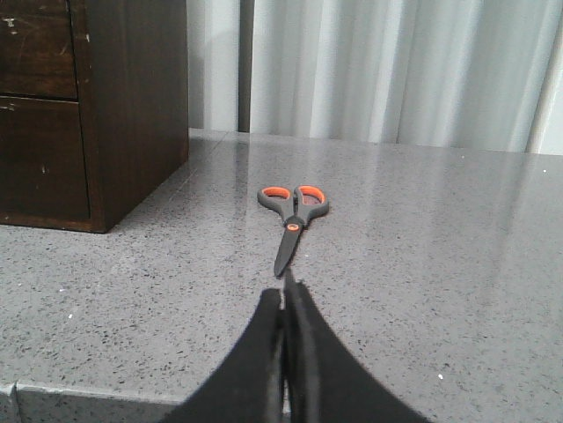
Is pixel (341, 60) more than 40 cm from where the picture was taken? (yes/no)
Yes
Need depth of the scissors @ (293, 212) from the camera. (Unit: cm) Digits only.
43.2
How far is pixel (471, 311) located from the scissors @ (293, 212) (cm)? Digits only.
18.7
